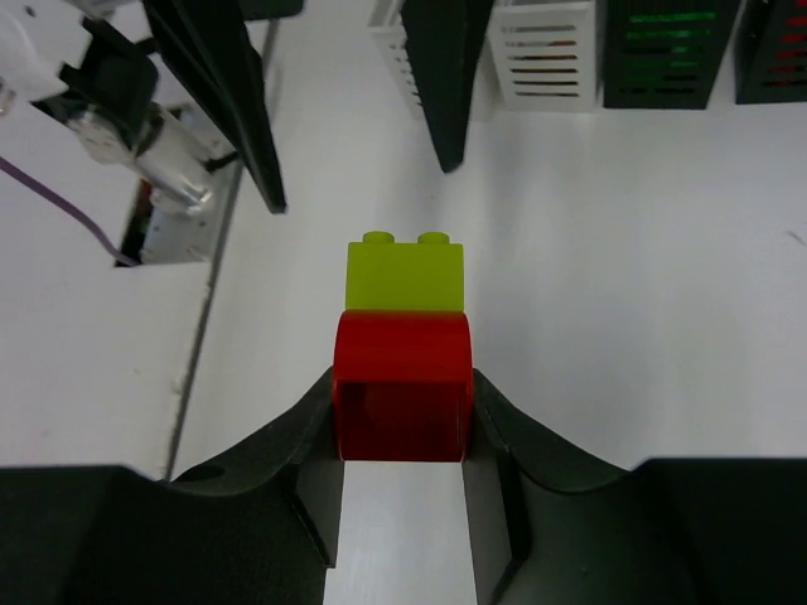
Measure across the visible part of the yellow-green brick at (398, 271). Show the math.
True size ≈ 3.1 cm
Edge pixels: (346, 270), (462, 273)
Size in pixels = √((462 − 346)² + (273 − 270)²) = 116 px
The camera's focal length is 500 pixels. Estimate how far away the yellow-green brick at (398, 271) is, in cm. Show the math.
Depth = focal length × true size ÷ size in pixels = 500 × 3.1 ÷ 116 = 13.4 cm
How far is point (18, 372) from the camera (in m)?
0.517
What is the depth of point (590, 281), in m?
0.357
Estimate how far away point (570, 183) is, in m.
0.387
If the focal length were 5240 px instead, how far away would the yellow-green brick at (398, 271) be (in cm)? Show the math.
Depth = focal length × true size ÷ size in pixels = 5240 × 3.1 ÷ 116 = 140.0 cm
